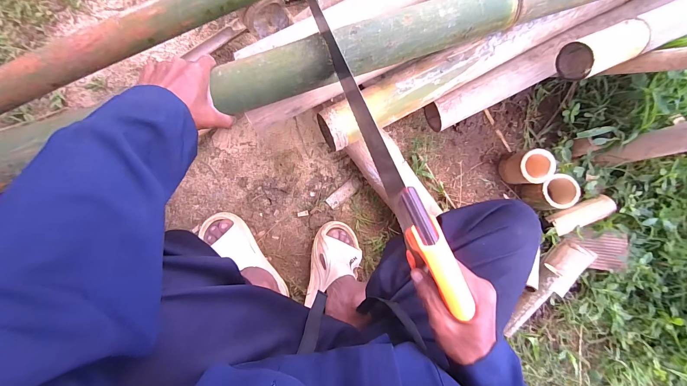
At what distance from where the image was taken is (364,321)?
1.871 feet

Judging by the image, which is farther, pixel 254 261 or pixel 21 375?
pixel 254 261

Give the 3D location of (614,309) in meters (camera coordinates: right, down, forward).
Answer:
(0.633, 0.271, 0.696)

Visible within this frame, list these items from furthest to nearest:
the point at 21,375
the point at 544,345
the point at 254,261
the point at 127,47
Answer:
the point at 544,345 → the point at 254,261 → the point at 127,47 → the point at 21,375

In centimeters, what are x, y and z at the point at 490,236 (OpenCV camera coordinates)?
(24.5, 7.2, 49.6)

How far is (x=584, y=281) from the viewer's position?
732 millimetres

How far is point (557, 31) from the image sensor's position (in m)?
0.576

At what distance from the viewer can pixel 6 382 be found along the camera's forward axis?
0.528 ft

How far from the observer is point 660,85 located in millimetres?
624

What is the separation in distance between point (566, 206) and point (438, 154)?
0.307 m

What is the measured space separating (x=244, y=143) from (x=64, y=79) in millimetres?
319

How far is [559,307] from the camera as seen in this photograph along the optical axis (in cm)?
74.2

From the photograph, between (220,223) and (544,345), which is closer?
(220,223)

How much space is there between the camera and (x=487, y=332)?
0.309 meters

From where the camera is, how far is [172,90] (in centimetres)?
36.7

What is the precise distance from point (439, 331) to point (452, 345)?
1.8 cm

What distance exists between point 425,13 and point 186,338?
1.687 feet

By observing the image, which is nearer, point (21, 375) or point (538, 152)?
point (21, 375)

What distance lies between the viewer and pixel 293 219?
71.6cm

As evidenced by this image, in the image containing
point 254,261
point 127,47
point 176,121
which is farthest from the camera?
point 254,261

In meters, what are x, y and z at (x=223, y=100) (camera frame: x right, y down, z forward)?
(-0.166, -0.128, 0.413)

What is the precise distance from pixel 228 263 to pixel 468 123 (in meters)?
0.660

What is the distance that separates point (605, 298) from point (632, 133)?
0.385m
